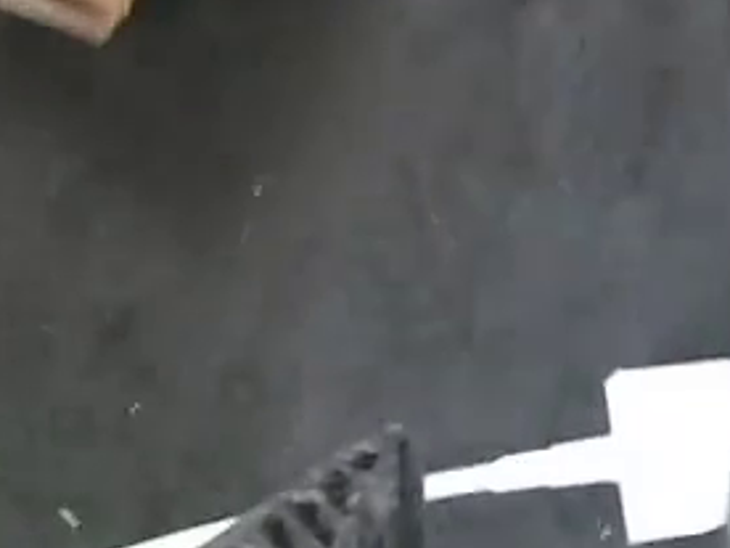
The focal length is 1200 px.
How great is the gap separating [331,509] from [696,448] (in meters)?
0.070

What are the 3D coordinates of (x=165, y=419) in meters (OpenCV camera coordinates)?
(-0.031, 0.023, 0.192)

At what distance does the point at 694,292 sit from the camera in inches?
6.72

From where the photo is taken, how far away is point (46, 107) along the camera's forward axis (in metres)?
0.197

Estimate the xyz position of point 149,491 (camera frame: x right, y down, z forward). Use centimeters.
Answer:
(-3.4, 3.4, 19.2)

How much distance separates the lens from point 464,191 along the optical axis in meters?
0.180

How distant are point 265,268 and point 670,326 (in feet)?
0.205

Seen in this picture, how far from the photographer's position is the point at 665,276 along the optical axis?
0.564 feet

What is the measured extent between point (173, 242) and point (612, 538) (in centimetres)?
8.1

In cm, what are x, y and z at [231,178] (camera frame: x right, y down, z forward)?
(-2.0, -1.5, 18.9)

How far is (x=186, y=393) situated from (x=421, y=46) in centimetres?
6.5

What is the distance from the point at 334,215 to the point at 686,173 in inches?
2.10

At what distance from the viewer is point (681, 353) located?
0.561 ft

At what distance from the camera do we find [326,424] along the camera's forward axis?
18.5 centimetres

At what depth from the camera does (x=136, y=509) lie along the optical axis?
0.632ft

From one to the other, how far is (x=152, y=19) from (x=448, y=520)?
90 mm

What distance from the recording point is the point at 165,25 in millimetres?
192

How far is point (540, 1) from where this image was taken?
0.177 metres
